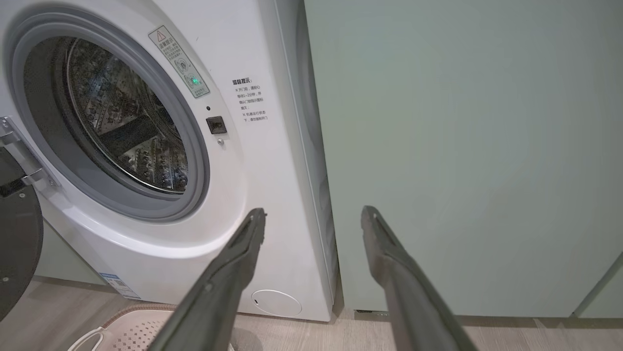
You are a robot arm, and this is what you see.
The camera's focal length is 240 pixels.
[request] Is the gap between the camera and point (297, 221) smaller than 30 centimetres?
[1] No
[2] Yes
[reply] 1
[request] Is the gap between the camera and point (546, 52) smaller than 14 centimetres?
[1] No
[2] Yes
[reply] 1
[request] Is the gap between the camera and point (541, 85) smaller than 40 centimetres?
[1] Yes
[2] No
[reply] 1
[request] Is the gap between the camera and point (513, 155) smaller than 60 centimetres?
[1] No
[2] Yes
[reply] 2
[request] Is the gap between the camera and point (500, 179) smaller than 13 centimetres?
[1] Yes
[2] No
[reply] 2
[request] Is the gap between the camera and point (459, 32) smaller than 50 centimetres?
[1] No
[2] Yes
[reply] 2
